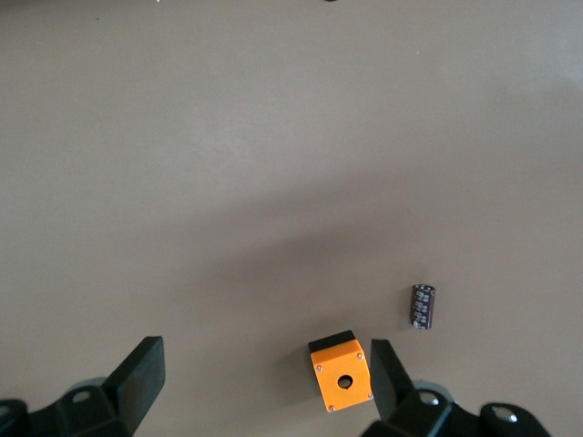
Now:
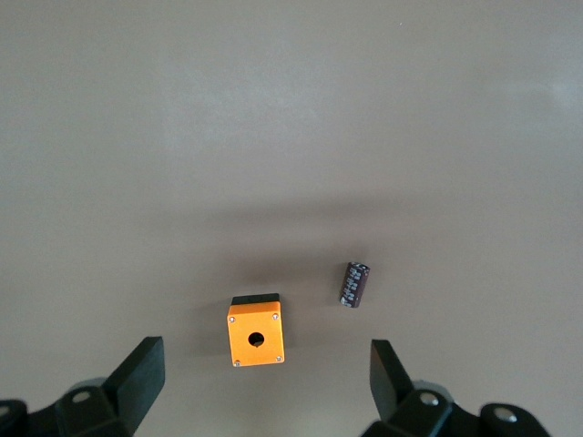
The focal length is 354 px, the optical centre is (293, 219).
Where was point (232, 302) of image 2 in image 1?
[311, 349]
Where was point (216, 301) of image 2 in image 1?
[293, 351]
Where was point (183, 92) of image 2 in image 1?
[226, 161]
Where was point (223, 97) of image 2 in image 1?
[264, 158]
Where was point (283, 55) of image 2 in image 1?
[313, 106]
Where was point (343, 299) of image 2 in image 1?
[416, 322]
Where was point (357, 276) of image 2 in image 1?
[425, 298]
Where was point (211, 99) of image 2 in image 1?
[254, 162]
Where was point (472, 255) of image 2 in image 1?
[528, 252]
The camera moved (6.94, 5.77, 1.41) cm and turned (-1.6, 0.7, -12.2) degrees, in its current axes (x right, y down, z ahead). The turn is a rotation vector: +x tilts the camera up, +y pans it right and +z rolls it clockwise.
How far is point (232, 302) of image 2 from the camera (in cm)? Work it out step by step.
In image 1: (311, 349)
Lens distortion: small
With the camera's turn undone = (311, 349) rotated by (1.6, -0.7, 12.2) degrees = (280, 338)
Disparity in x = 280 - 232 = 48 px
Pixels from centre = 280 - 293 = -13 px
Depth = (focal length * move right - pixels from centre * move ahead) / disparity = (354 * 6.94 - (-13) * 1.41) / 48 = (2456.76 - (-18.33)) / 48 = 2475.09 / 48 = 51.6 cm
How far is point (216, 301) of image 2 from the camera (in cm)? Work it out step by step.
In image 1: (293, 351)
Lens distortion: small
With the camera's turn undone = (293, 351) rotated by (1.6, -0.7, 12.2) degrees = (262, 337)
Disparity in x = 262 - 216 = 46 px
Pixels from centre = 262 - 293 = -31 px
Depth = (focal length * move right - pixels from centre * move ahead) / disparity = (354 * 6.94 - (-31) * 1.41) / 46 = (2456.76 - (-43.71)) / 46 = 2500.47 / 46 = 54.4 cm
